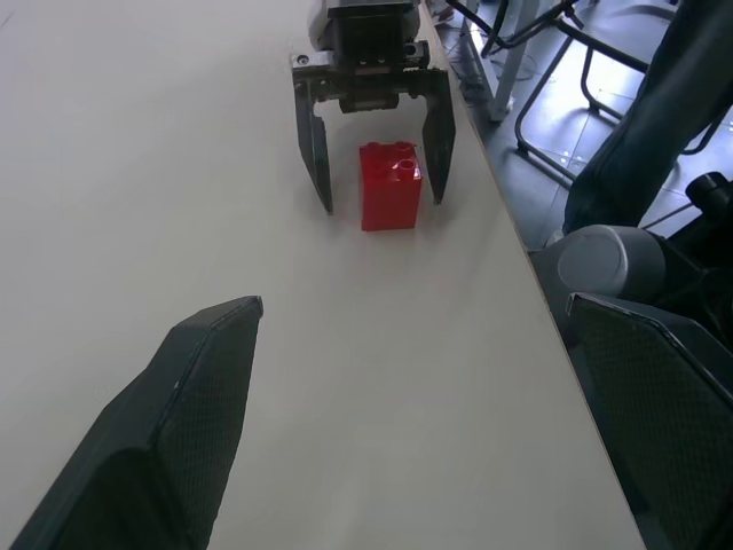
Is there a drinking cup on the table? No, there is no drinking cup on the table.
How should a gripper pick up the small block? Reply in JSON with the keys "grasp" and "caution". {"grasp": "close the fingers evenly on two opposite flat sides", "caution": "keep it level and away from the table edge while lifting"}
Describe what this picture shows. A robot gripper has its two dark fingers on either side of a red toy block over a pale tabletop, while another pair of dark gripper fingers frames the near edge of the view and a tiled floor shows on the right.
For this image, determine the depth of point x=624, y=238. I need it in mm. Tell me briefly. 436 millimetres, roughly.
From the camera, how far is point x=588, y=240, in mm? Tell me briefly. About 475 millimetres from the camera.
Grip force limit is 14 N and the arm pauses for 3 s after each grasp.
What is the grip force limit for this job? The grip force limit is 14 N.
